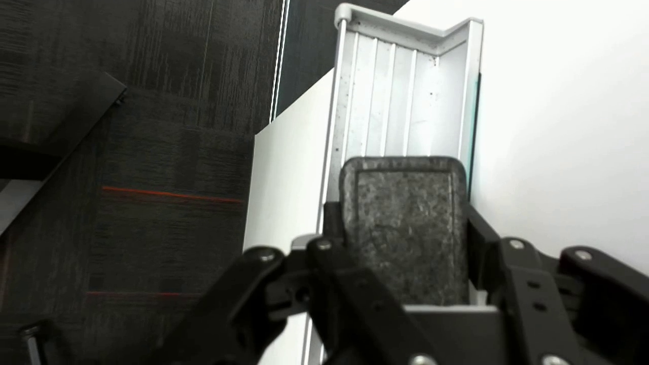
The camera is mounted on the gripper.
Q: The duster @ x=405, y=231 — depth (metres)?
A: 0.144 metres, roughly.
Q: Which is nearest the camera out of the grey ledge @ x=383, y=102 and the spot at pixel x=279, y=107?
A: The grey ledge @ x=383, y=102 is nearer.
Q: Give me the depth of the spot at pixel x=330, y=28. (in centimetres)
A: Roughly 136.5 centimetres from the viewpoint.
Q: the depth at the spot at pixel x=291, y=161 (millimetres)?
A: Around 643 millimetres.
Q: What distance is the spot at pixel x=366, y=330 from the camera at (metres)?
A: Roughly 0.080 metres from the viewpoint.
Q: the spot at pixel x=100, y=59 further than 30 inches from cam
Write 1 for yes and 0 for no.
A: 1
